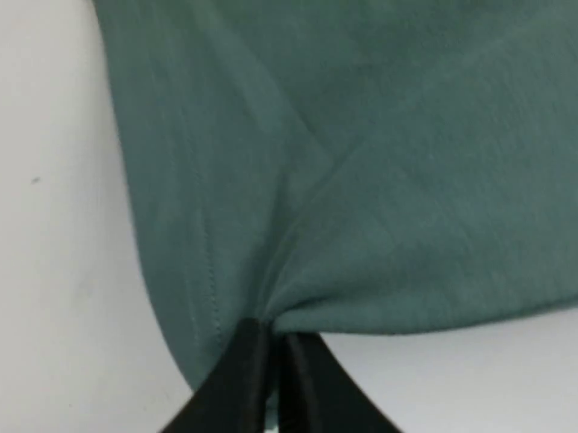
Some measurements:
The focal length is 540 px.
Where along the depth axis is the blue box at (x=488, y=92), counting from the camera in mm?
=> can't see any blue box
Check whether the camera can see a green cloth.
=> yep
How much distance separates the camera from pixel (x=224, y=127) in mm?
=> 186
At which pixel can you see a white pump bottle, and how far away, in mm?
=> not in this picture
